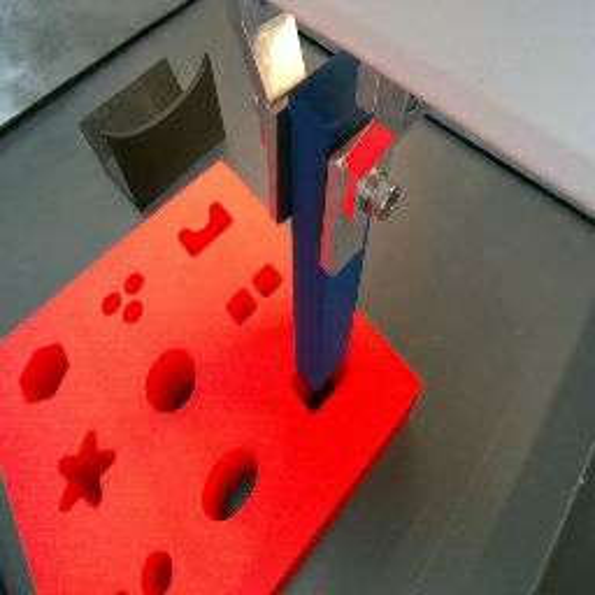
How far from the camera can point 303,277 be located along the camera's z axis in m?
0.175

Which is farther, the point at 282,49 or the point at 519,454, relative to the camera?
the point at 519,454

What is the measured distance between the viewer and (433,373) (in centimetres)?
28.8

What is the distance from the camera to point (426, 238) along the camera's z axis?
0.343m

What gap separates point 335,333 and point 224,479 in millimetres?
109

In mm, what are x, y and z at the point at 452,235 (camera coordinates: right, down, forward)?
(152, -45, 342)

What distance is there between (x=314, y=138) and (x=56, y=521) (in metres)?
0.225

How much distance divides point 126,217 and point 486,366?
0.360m

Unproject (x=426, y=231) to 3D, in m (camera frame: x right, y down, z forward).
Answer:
(0.130, -0.049, 0.346)

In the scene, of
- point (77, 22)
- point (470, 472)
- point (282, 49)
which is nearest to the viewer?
point (282, 49)

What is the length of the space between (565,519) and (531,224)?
0.197 m

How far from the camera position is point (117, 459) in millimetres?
229

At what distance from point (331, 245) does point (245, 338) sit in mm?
134

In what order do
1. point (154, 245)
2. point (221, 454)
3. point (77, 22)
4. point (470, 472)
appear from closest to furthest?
point (221, 454) < point (470, 472) < point (154, 245) < point (77, 22)

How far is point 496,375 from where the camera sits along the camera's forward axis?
11.14 inches

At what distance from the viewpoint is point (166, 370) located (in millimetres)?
265

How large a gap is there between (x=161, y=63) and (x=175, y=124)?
0.111 m

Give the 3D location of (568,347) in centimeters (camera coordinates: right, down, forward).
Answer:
(22.2, 2.9, 28.7)

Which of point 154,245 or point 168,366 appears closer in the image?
point 168,366

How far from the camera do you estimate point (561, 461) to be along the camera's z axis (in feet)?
0.832

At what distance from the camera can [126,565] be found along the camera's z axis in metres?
0.204

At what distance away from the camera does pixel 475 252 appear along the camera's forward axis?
1.089 feet
